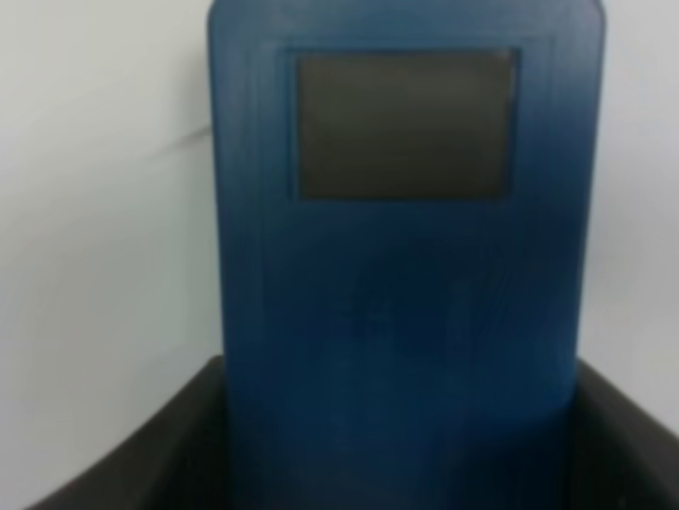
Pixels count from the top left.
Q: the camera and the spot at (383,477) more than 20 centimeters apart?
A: nope
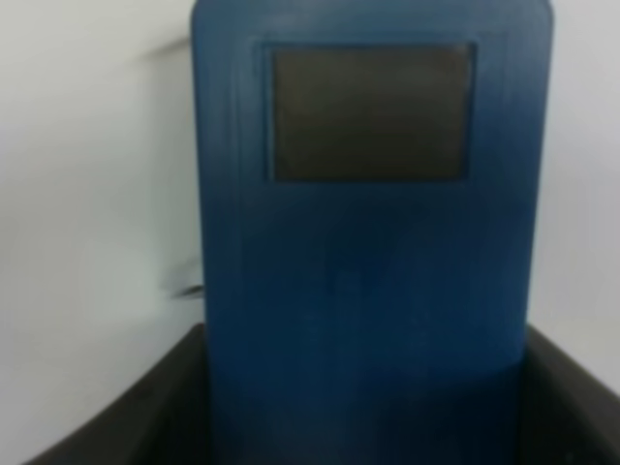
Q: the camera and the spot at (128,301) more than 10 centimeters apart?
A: yep
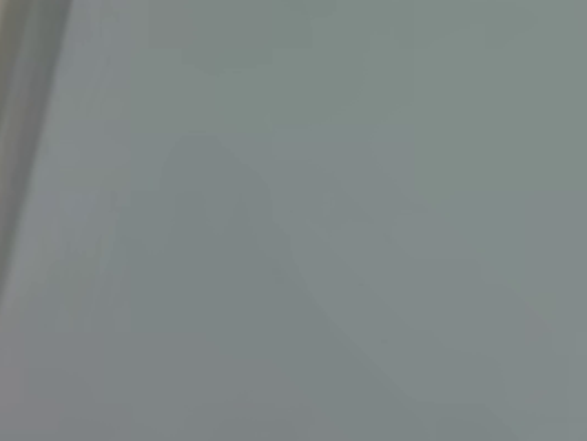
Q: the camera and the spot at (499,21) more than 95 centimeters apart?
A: nope
